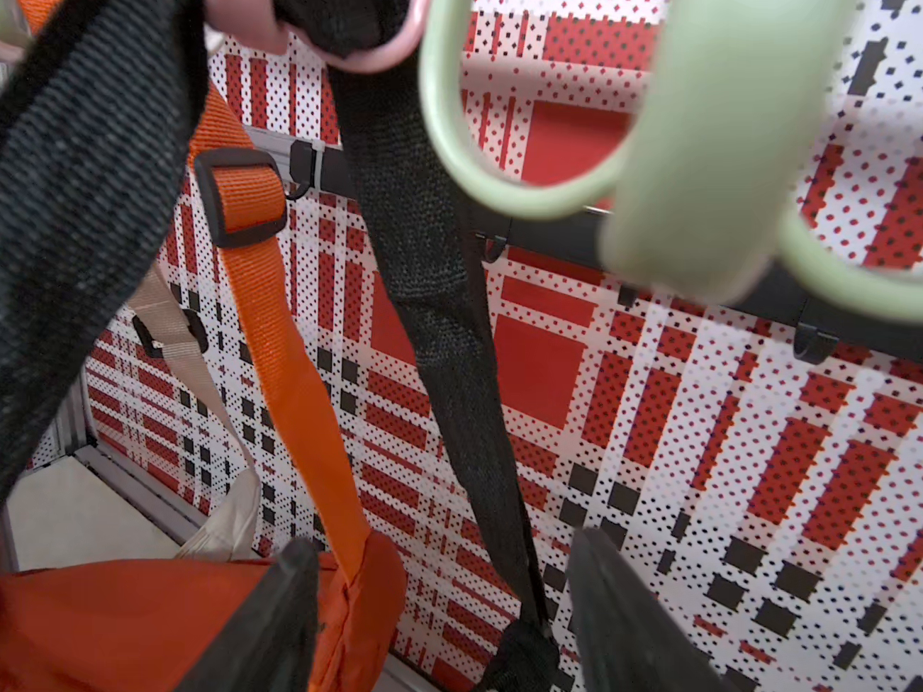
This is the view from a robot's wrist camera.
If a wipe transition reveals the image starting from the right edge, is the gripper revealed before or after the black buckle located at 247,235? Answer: before
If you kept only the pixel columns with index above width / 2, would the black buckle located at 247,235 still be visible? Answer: no
